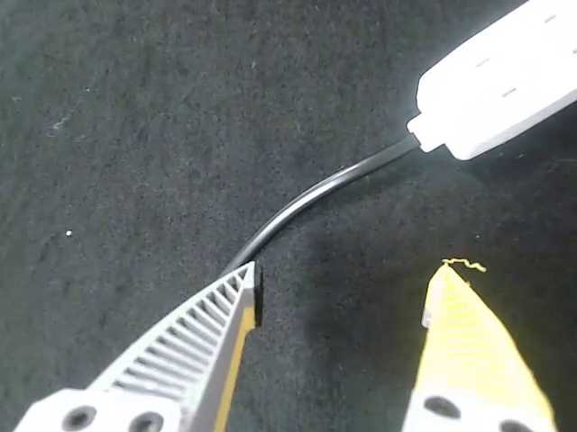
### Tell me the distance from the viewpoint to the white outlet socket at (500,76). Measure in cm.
Maybe 11.7 cm.

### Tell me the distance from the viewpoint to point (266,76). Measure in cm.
Maybe 16.0 cm.

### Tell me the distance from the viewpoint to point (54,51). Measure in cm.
Maybe 19.2 cm.

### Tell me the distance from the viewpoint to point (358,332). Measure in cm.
Maybe 13.6 cm.

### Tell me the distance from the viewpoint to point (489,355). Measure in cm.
Maybe 8.6 cm.

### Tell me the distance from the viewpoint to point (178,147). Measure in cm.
Maybe 16.6 cm.

